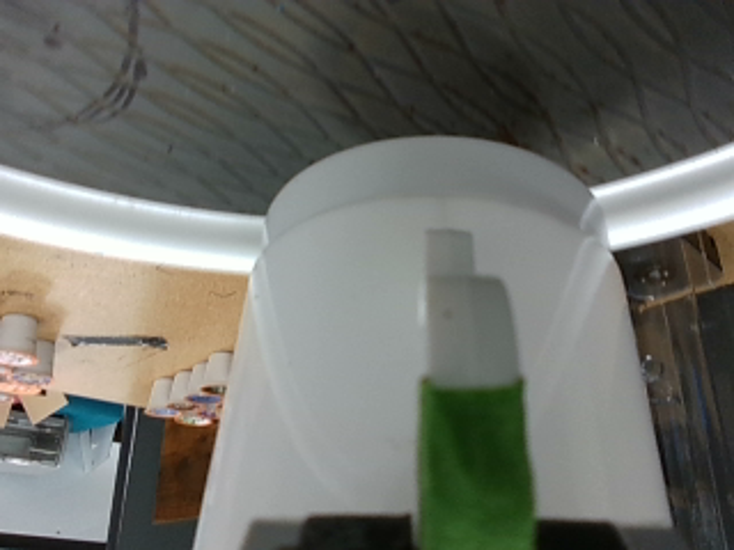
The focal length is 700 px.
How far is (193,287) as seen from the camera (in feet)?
2.223

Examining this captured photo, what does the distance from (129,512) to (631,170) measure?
1304mm

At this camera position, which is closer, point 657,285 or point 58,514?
point 657,285

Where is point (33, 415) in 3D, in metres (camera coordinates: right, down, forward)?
(-1.114, 0.459, 2.277)

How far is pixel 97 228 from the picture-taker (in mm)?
185

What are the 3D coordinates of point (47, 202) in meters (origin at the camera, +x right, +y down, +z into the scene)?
(-0.084, -0.018, 0.179)

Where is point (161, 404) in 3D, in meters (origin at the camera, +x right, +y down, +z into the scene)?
(-0.285, 0.172, 0.924)

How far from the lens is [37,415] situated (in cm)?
227.0

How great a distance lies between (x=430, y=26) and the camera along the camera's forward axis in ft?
0.429

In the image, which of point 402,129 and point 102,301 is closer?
point 402,129

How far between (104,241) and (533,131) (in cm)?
11.3

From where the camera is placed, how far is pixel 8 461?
2620 millimetres

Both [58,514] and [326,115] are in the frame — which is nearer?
[326,115]

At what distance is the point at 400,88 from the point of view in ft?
0.481

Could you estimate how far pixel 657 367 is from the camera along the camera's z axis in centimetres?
47.1

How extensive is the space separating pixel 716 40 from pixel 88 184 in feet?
0.480

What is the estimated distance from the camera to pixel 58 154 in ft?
0.551

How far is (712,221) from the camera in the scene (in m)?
0.170

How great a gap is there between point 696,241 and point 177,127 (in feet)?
1.596

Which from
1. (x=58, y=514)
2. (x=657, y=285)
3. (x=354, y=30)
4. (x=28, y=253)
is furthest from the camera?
(x=58, y=514)

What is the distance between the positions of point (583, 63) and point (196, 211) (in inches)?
4.21

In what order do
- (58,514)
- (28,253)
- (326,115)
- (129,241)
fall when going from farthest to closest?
1. (58,514)
2. (28,253)
3. (129,241)
4. (326,115)

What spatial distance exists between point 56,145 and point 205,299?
549mm
